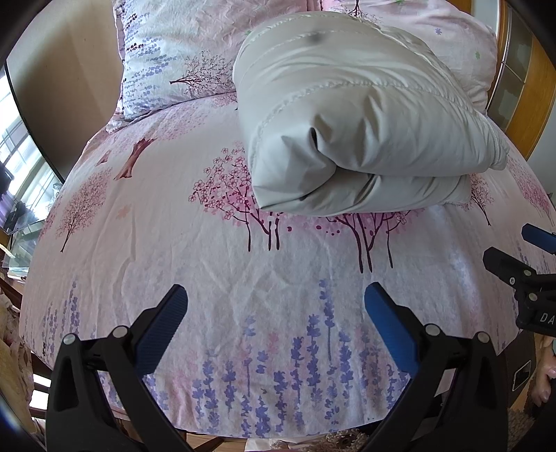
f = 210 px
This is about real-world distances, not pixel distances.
line length the spot at column 285, row 123 to the spot at column 251, row 89: 6.0 centimetres
pixel of the pink sheet: column 243, row 271
estimated depth of the pale grey puffy jacket seen at column 361, row 128: 8.4 centimetres
camera-nearest of the spot at column 260, row 358 and the spot at column 214, row 215: The spot at column 260, row 358
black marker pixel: Black marker not found
